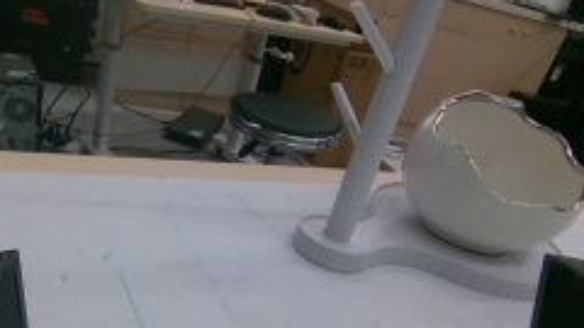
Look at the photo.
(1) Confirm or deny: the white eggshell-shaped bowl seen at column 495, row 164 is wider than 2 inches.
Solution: yes
